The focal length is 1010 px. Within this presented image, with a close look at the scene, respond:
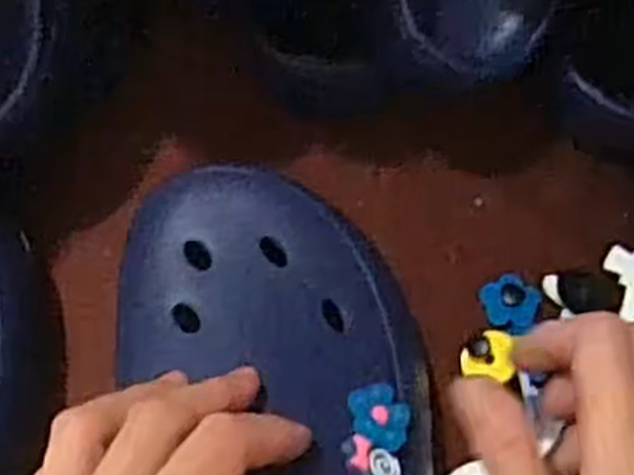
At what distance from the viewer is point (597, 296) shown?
0.446 m

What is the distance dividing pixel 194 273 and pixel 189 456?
104 mm

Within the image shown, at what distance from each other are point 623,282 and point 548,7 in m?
0.125

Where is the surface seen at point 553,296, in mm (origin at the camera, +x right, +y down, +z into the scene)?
(104, 26, 444)

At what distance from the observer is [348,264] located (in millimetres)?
396

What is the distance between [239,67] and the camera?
1.506 feet

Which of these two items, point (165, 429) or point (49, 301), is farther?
point (49, 301)

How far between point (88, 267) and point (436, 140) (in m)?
0.170

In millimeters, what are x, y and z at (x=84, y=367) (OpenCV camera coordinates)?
(-99, 56, 434)

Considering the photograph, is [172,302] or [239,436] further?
[172,302]

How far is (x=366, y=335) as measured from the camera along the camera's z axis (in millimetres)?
385

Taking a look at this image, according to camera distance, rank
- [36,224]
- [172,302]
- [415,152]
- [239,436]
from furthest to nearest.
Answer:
[415,152], [36,224], [172,302], [239,436]

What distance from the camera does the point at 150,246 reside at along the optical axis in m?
0.387

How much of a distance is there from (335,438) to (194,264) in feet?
0.277

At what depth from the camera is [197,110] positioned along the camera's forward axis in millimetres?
459

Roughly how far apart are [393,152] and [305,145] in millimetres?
42

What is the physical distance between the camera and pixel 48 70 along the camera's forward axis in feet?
1.309

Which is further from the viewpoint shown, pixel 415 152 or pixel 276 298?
pixel 415 152

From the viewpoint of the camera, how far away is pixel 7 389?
15.11 inches

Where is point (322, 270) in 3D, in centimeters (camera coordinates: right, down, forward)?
(0.2, 1.3, 39.2)

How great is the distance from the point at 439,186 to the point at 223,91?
0.111m

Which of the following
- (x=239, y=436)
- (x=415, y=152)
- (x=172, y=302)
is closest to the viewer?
(x=239, y=436)

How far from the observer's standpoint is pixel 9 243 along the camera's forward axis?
0.406m
